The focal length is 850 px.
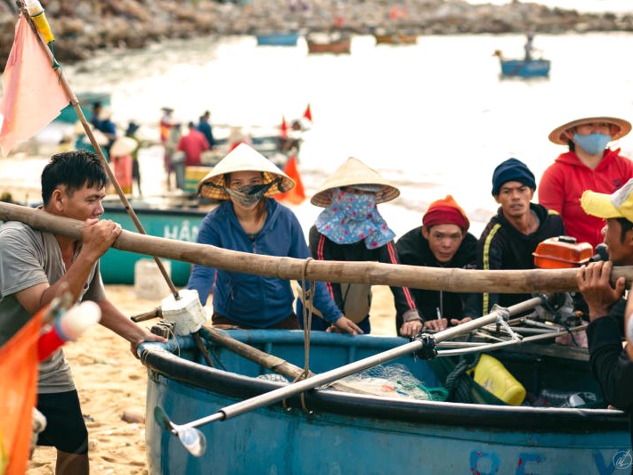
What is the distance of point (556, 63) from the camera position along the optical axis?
6486 cm

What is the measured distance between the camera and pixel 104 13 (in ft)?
222

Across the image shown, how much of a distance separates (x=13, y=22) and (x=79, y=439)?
47.7 meters

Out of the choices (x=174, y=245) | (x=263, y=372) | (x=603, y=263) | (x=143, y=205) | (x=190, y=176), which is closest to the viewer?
(x=603, y=263)

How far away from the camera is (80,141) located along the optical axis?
15.4 m

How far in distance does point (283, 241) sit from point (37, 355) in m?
2.59

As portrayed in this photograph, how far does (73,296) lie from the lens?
3.54m

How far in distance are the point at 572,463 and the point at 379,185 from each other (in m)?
2.31

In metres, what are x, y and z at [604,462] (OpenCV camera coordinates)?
(1.25, 0.97, 3.67)

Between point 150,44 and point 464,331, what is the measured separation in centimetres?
6823

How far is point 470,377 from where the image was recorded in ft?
14.9

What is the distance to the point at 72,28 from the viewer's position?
5828 cm

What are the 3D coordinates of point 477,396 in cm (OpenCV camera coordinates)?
(83, 82, 437)

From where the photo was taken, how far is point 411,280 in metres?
3.52

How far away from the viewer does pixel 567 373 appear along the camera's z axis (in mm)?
4731

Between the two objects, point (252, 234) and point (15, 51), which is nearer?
point (15, 51)

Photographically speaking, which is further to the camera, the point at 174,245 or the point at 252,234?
the point at 252,234

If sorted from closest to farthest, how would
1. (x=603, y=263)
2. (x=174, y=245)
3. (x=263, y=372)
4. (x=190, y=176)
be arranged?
(x=603, y=263), (x=174, y=245), (x=263, y=372), (x=190, y=176)

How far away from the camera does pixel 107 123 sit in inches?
652

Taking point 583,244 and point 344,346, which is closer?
point 583,244

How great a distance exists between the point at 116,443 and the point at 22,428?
321cm

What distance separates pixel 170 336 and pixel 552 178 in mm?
2855

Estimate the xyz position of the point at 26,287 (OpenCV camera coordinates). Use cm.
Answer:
(-120, 21, 352)
